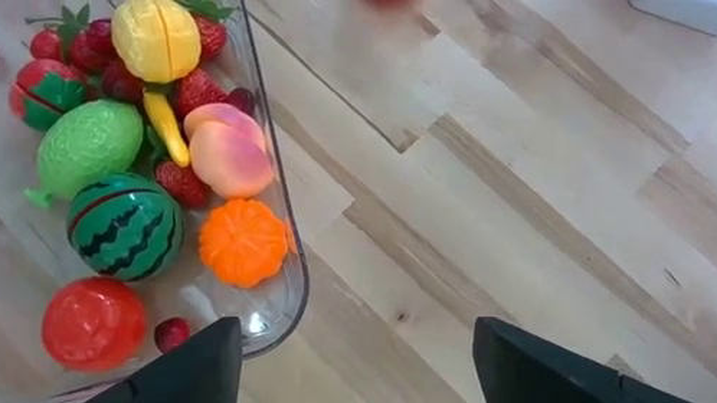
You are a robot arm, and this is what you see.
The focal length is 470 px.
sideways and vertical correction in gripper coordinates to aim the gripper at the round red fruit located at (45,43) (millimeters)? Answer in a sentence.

Move the gripper 196 mm to the left and 79 mm up.

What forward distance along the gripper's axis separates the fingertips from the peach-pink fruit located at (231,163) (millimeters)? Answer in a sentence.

For the fingertips to be even with the peach-pink fruit located at (231,163), the arm must advance 179 mm.

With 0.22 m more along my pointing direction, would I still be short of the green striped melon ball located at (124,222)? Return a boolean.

False

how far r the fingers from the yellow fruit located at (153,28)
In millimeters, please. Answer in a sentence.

The yellow fruit located at (153,28) is located 229 mm from the end effector's fingertips.

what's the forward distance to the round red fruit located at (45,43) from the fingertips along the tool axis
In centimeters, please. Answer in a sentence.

Moving straight along its axis, the tool tip reaches the level of the round red fruit located at (45,43) after 23.8 cm.

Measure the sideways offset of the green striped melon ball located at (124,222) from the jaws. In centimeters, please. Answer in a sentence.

The side offset from the fingertips to the green striped melon ball located at (124,222) works out to 11.6 cm to the left.

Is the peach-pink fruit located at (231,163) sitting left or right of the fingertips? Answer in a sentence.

The peach-pink fruit located at (231,163) lies to the gripper's left.

